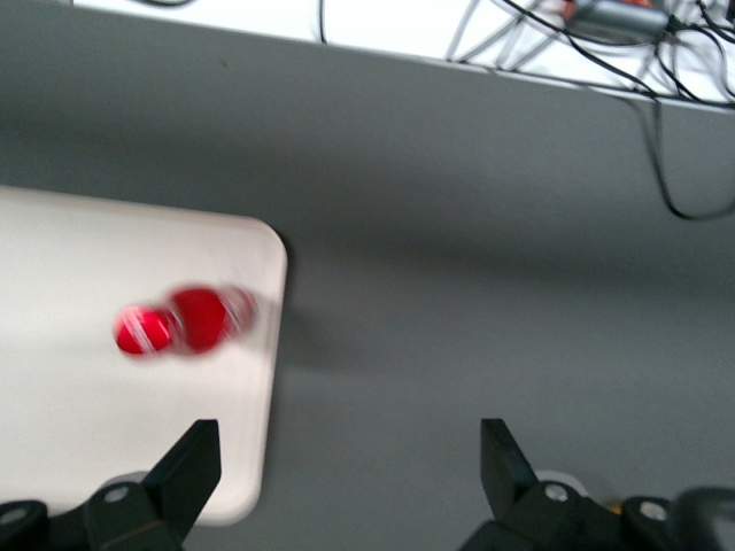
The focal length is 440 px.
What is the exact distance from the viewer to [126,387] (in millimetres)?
394

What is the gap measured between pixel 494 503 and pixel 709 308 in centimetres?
45.7

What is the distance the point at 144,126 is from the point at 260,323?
21.2 cm

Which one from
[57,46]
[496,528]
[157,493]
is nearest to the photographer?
[496,528]

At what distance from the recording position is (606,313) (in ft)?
1.440

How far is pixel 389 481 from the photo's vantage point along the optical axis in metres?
0.413

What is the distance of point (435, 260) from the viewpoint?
425 millimetres

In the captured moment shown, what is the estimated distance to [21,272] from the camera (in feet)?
1.282

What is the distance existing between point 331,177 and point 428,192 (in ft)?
0.310

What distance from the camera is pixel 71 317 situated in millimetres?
393

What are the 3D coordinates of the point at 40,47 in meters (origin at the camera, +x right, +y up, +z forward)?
(-0.303, 0.209, 0.401)

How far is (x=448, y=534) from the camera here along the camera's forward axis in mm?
416

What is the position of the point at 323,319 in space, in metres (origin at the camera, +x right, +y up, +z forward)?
(-0.046, -0.041, 0.414)

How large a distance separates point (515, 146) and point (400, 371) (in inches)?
9.75

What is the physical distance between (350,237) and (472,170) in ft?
0.446

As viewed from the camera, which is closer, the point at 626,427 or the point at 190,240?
the point at 190,240

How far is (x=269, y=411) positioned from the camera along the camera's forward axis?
40.6 centimetres

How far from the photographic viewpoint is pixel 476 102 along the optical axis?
1.425 ft

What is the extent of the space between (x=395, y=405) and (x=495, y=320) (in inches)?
4.95

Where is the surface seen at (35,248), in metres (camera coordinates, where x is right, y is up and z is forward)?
(-0.303, 0.025, 0.393)

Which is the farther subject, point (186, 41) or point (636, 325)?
point (636, 325)

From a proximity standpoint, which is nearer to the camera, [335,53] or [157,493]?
[157,493]

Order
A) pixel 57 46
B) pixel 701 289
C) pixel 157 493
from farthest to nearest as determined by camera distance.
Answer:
1. pixel 701 289
2. pixel 57 46
3. pixel 157 493
